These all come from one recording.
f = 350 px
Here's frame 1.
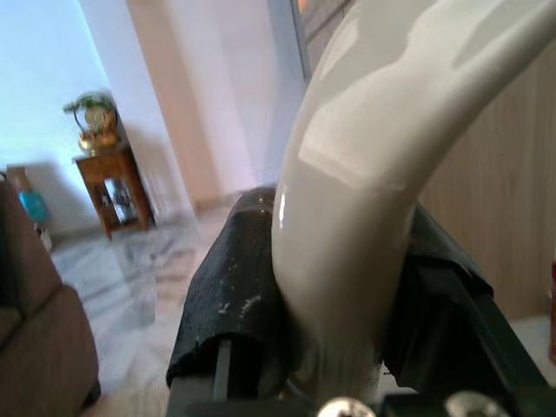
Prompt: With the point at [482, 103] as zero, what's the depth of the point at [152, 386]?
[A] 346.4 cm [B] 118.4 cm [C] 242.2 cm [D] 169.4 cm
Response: [B] 118.4 cm

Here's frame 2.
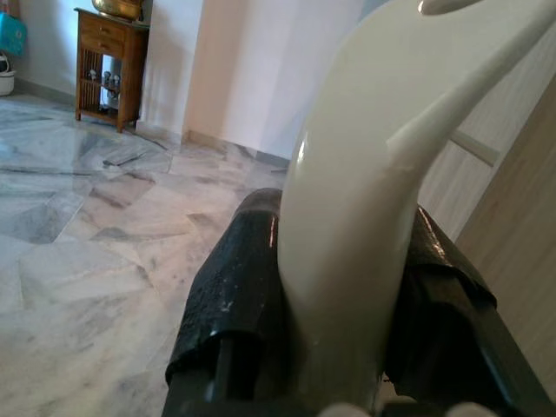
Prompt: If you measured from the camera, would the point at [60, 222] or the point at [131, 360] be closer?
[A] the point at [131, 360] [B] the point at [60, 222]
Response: [A] the point at [131, 360]

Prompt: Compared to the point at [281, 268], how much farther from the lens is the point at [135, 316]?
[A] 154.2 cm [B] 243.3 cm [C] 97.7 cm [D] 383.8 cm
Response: [C] 97.7 cm

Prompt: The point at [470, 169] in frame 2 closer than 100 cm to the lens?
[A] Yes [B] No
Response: [A] Yes

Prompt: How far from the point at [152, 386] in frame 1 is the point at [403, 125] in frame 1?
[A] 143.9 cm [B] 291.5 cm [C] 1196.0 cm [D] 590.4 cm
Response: [A] 143.9 cm

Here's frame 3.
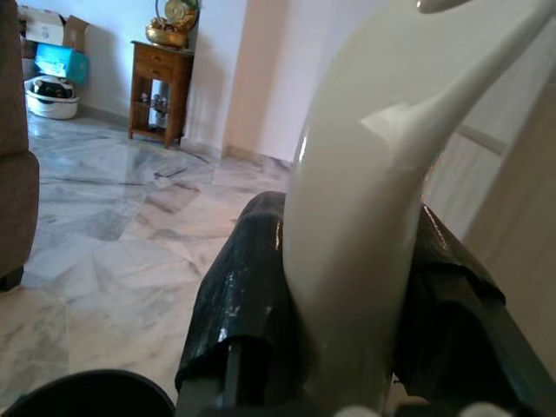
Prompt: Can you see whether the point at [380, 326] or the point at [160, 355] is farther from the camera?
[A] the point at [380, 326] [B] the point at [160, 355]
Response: [B] the point at [160, 355]

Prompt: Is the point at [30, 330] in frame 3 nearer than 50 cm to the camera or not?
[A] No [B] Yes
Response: [A] No

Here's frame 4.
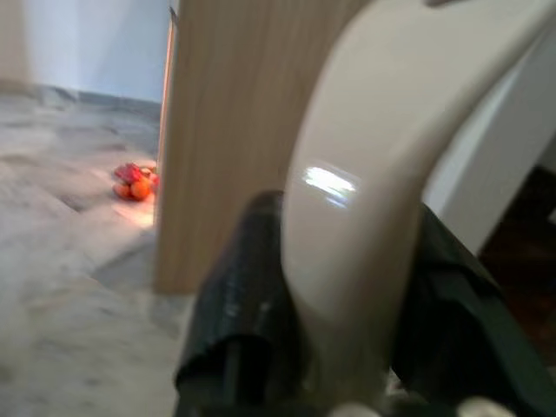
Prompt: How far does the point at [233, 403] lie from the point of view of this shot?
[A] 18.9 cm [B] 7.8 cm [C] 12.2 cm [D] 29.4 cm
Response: [B] 7.8 cm

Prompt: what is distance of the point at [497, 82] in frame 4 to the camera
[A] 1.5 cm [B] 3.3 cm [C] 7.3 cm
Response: [C] 7.3 cm

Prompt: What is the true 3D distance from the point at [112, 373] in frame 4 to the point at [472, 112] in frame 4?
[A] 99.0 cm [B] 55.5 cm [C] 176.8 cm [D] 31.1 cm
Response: [A] 99.0 cm

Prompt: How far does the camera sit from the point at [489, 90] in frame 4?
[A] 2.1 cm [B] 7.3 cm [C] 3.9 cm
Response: [B] 7.3 cm

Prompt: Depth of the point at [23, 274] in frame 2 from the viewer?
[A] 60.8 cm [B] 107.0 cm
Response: [B] 107.0 cm

